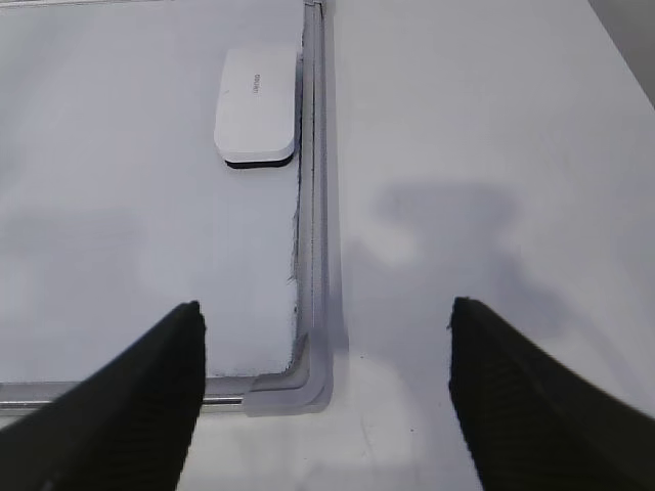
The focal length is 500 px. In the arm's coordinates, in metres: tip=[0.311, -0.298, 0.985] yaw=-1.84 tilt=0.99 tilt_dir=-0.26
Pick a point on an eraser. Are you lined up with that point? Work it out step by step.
Eraser: at (258, 104)
Spot straight below the gripper: (328, 456)
Gap right in the image ≈ -0.050 m
Gap up in the image ≈ 0.257 m
Image right, in the arm's axes = (cos(yaw), sin(yaw)) = (cos(-1.84), sin(-1.84)) = (-0.266, -0.964)
Image up, in the arm's axes = (-sin(yaw), cos(yaw)) = (0.964, -0.266)
Move = gap right × image right + gap up × image up = -0.050 × (-0.266, -0.964) + 0.257 × (0.964, -0.266) = (0.261, -0.020) m
New position = tip + move = (0.311, -0.298) + (0.261, -0.020) = (0.572, -0.318) m
Distance to move = √(0.261² + (-0.020)²) = 0.262 m
Lined up (within 0.02 m)? 0.262 ≥ 0.02, so no
